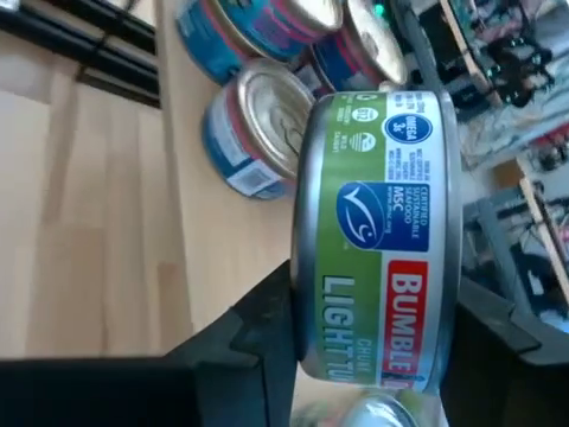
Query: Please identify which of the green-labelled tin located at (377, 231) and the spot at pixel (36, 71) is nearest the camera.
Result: green-labelled tin located at (377, 231)
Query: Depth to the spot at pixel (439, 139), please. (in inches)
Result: 3.2
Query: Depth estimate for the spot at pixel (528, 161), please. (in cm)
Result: 386.5
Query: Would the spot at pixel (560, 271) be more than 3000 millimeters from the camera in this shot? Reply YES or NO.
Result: NO
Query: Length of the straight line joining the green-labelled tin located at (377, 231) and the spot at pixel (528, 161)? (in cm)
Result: 461.0
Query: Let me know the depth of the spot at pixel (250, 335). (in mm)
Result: 65
